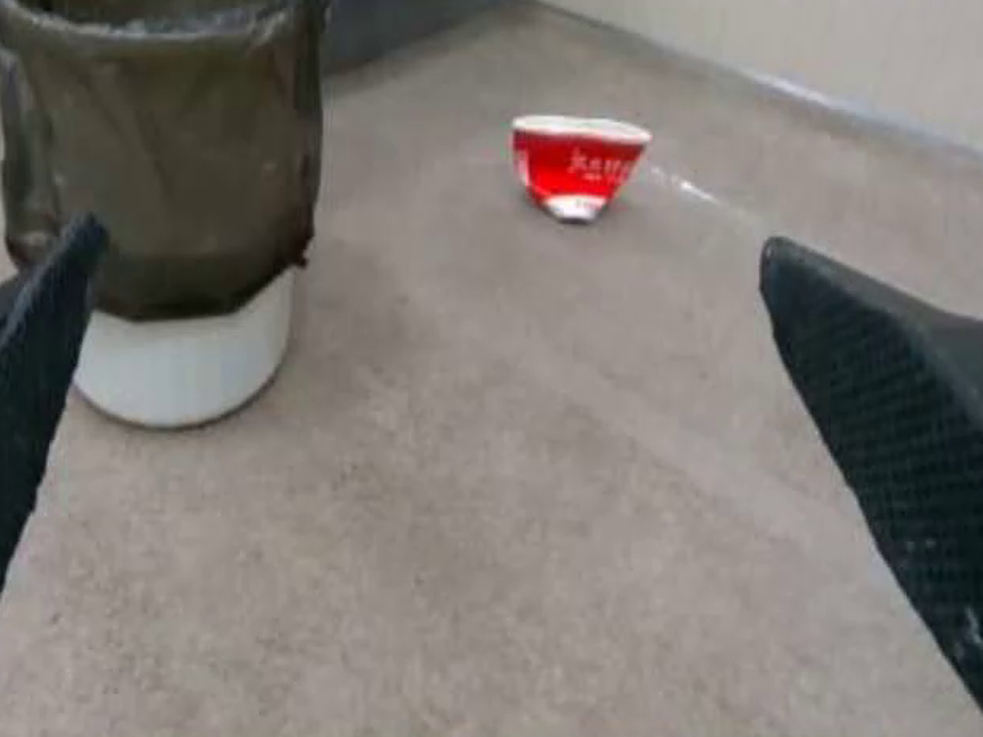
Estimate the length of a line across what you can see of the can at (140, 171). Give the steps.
Real span ≈ 23.6 cm
Edges: (1, 168), (320, 177)
Span in the image = √((320 − 1)² + (177 − 168)²) = 319 px
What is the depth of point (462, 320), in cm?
77.3
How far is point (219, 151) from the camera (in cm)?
53.6
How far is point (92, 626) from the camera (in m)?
0.490
